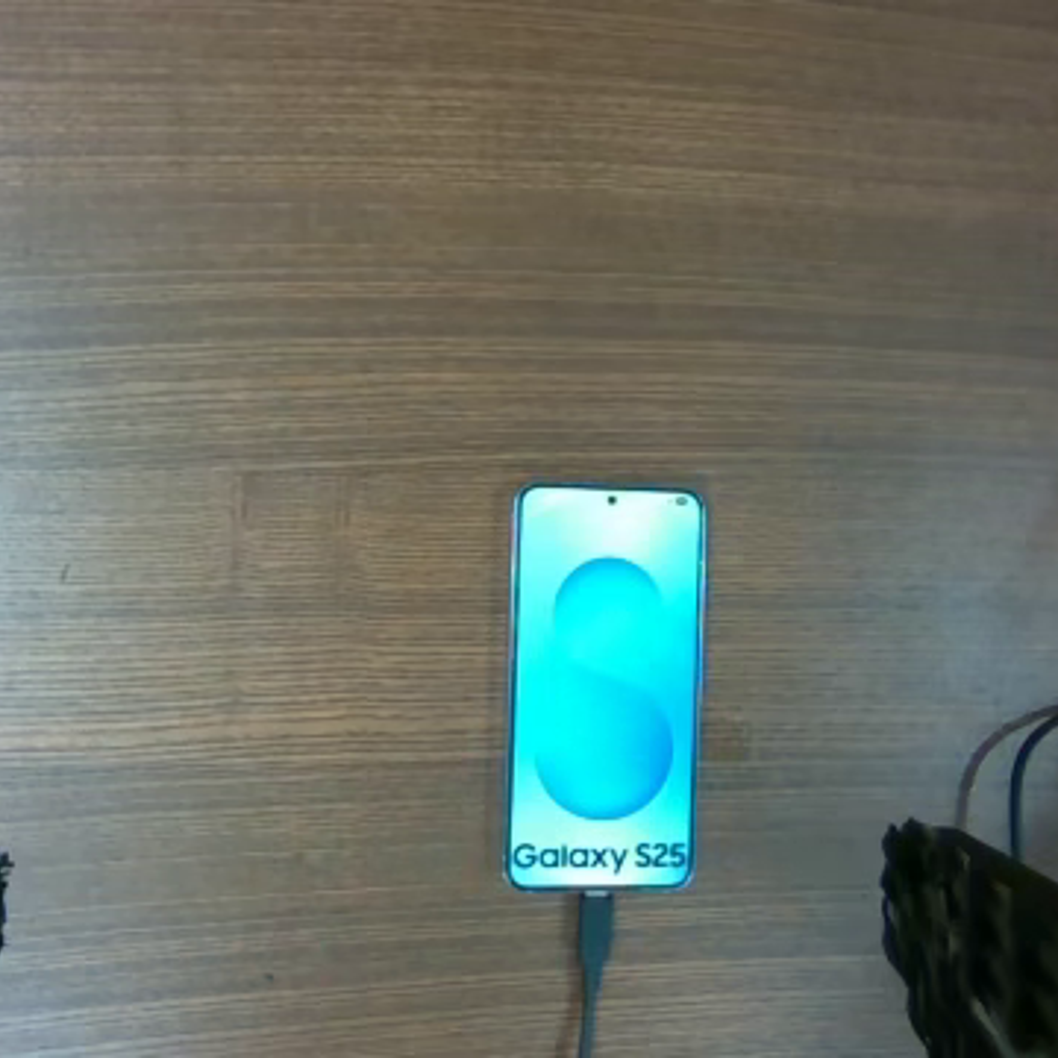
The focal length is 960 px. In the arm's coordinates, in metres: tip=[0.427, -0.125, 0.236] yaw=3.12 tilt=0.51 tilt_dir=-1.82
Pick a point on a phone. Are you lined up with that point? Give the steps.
Phone: pixel (609, 542)
Going straight down, the gripper lands at: (373, 654)
Gap right in the image: about 0.085 m
Gap up in the image: about 0.041 m
Image right, in the arm's axes = (cos(yaw), sin(yaw)) = (cos(3.12), sin(3.12)) = (-1.000, 0.022)
Image up, in the arm's axes = (-sin(yaw), cos(yaw)) = (-0.022, -1.000)
Move = gap right * image right + gap up * image up = 0.085 * (-1.000, 0.022) + 0.041 * (-0.022, -1.000) = (-0.086, -0.039) m
Goal = tip + move = (0.427, -0.125) + (-0.086, -0.039) = (0.341, -0.164) m
Length of the move = sqrt((-0.086)^2 + (-0.039)^2) = 0.094 m
Lined up (within 0.02 m)? 0.094 >= 0.02, so no
